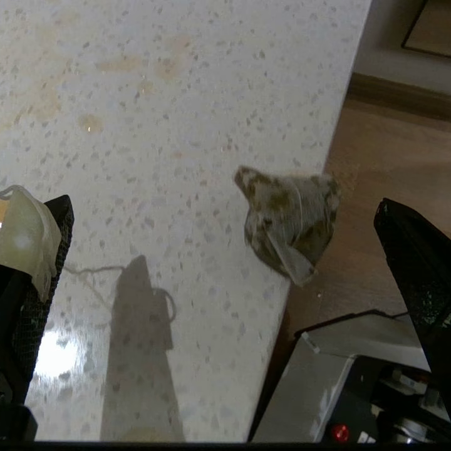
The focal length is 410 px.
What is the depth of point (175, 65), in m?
0.19
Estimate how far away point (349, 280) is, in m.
1.00
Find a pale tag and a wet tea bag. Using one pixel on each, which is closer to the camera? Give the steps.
Pale tag: at (27, 235), depth ≈ 9.3 cm
Wet tea bag: at (288, 219), depth ≈ 13.1 cm
Depths: 9.3 < 13.1
Answer: pale tag
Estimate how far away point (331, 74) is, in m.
0.19
